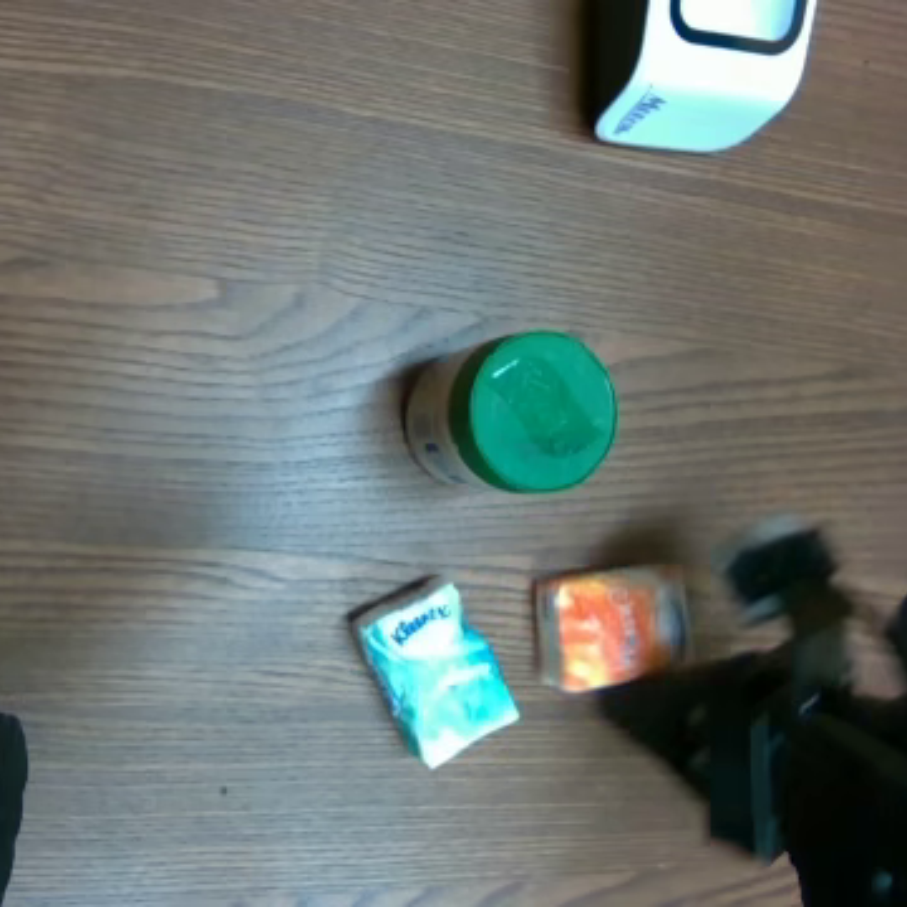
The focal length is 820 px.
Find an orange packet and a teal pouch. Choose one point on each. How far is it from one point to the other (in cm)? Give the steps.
Orange packet: pixel (616, 621), depth ~ 40.3 cm
Teal pouch: pixel (429, 656), depth ~ 36.9 cm
Offset across the image ~ 9.4 cm
Depth offset = 40.3 - 36.9 = 3.4 cm
Straight-line distance = sqrt(offset across the image**2 + depth offset**2) = sqrt(9.4**2 + 3.4**2) = 10.0 cm
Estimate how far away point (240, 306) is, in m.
0.378
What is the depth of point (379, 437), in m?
0.396
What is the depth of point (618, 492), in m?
0.431
